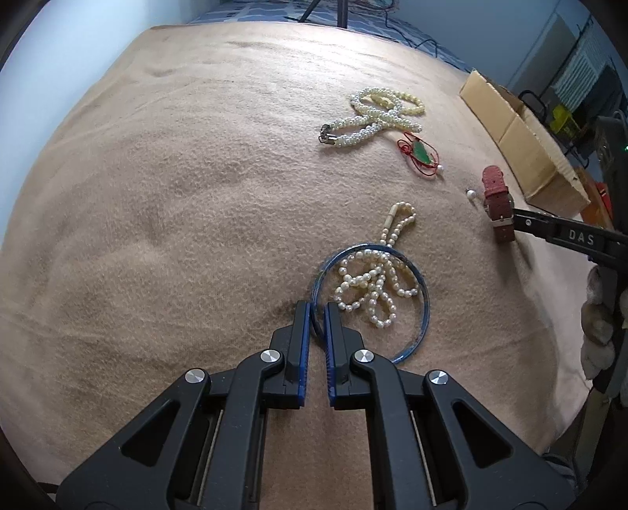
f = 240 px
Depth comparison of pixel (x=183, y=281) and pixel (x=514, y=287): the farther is pixel (x=514, y=287).
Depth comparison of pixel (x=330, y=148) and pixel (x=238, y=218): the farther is pixel (x=330, y=148).
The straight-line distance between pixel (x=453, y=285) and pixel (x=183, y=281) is 17 centimeters.
